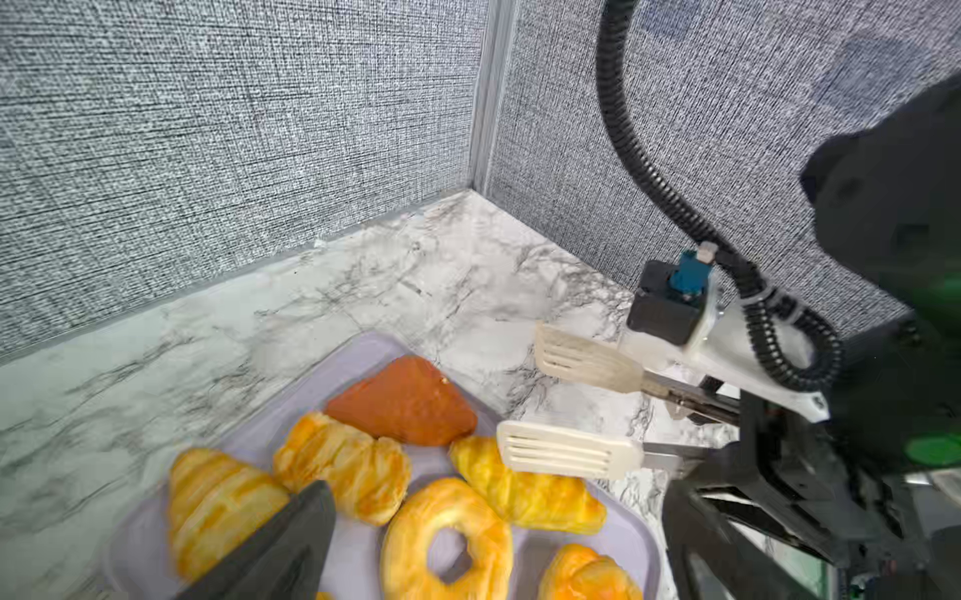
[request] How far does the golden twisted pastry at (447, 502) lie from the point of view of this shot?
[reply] 0.29 metres
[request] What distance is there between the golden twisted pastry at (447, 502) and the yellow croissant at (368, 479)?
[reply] 0.07 metres
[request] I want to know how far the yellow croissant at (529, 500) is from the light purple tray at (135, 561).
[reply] 0.29 metres
